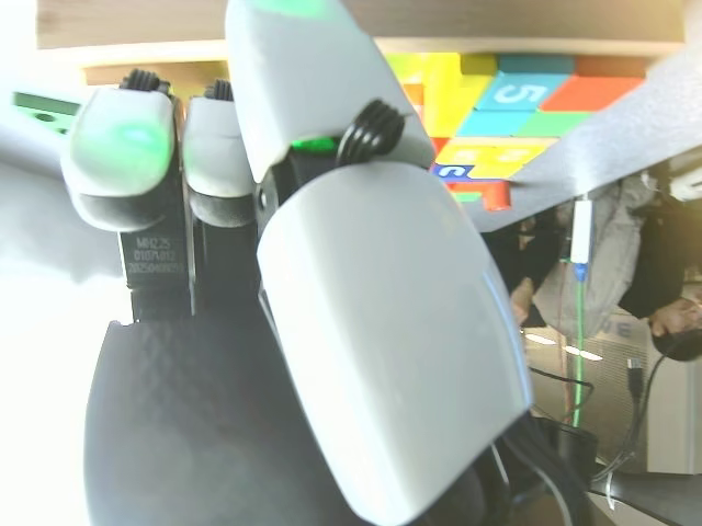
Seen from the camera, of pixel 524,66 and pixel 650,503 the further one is pixel 650,503.
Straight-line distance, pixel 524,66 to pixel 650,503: 60 centimeters.
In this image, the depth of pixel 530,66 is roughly 13 centimeters.
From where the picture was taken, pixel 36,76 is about 17 centimeters away.
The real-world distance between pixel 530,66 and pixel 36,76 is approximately 24 centimeters.
